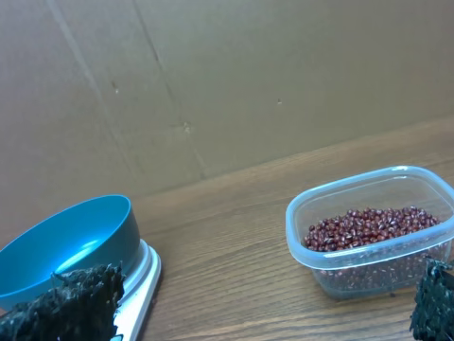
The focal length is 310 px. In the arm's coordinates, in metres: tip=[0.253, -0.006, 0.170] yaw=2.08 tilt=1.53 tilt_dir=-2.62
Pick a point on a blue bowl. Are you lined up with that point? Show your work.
Blue bowl: at (83, 238)
Going straight down, the gripper lands: below the picture
Offset right in the picture ≈ -0.312 m
Offset up in the picture ≈ 0.264 m
Picture right, in the arm's axes = (cos(yaw), sin(yaw)) = (cos(2.08), sin(2.08)) = (-0.487, 0.873)
Picture up, in the arm's axes = (-sin(yaw), cos(yaw)) = (-0.873, -0.487)
Move = offset right * picture right + offset up * picture up = -0.312 * (-0.487, 0.873) + 0.264 * (-0.873, -0.487) = (-0.079, -0.401) m
New position = tip + move = (0.253, -0.006) + (-0.079, -0.401) = (0.174, -0.407) m
Distance to move = sqrt((-0.079)^2 + (-0.401)^2) = 0.409 m
Lined up (within 0.02 m)? 0.409 >= 0.02, so no
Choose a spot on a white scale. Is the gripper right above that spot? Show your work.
White scale: at (143, 275)
Going straight down, the gripper lands: below the picture
Offset right in the picture ≈ -0.206 m
Offset up in the picture ≈ 0.199 m
Picture right, in the arm's axes = (cos(yaw), sin(yaw)) = (cos(2.08), sin(2.08)) = (-0.487, 0.873)
Picture up, in the arm's axes = (-sin(yaw), cos(yaw)) = (-0.873, -0.487)
Move = offset right * picture right + offset up * picture up = -0.206 * (-0.487, 0.873) + 0.199 * (-0.873, -0.487) = (-0.073, -0.277) m
New position = tip + move = (0.253, -0.006) + (-0.073, -0.277) = (0.180, -0.283) m
Distance to move = sqrt((-0.073)^2 + (-0.277)^2) = 0.286 m
Lined up (within 0.02 m)? 0.286 >= 0.02, so no
